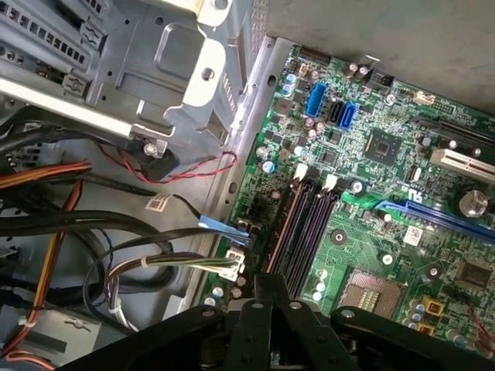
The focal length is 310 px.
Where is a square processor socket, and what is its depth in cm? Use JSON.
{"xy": [366, 291], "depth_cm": 22.6}
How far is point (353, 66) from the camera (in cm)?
20.6
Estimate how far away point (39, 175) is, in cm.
17.6
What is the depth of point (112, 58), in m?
0.231
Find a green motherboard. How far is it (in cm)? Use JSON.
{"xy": [363, 131], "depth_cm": 21.9}
